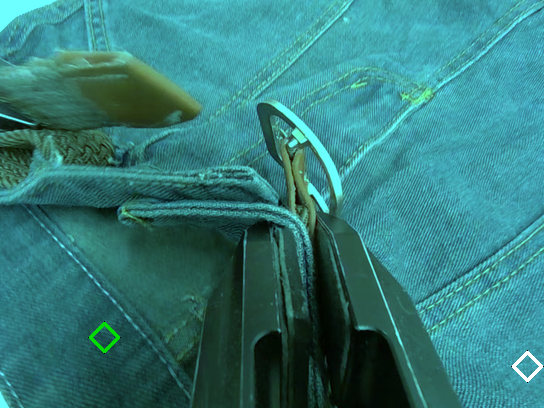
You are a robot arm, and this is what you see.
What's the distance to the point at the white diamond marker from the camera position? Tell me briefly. 100 mm from the camera.
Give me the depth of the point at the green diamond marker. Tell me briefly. Roughly 102 mm.
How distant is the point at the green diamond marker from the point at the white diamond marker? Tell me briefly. I get 130 mm.
